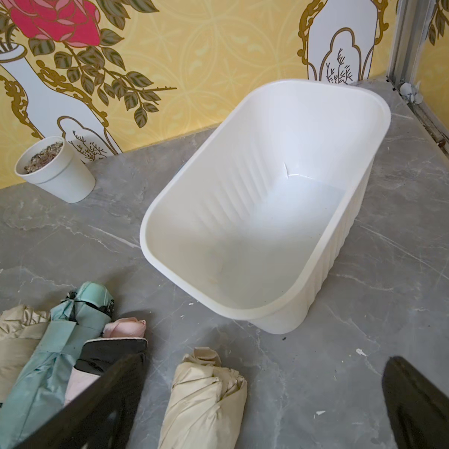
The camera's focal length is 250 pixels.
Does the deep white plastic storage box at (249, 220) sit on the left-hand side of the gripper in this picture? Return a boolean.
True
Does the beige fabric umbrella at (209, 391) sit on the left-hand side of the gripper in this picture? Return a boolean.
True
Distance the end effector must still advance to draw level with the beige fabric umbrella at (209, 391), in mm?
79 mm.
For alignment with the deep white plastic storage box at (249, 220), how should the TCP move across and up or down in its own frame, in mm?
Left: 13 mm, then down: 72 mm.
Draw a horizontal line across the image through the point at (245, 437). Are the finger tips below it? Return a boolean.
False.
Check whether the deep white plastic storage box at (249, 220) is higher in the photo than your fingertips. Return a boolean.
True.
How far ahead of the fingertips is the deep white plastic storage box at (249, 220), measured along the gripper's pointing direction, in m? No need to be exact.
0.27 m.
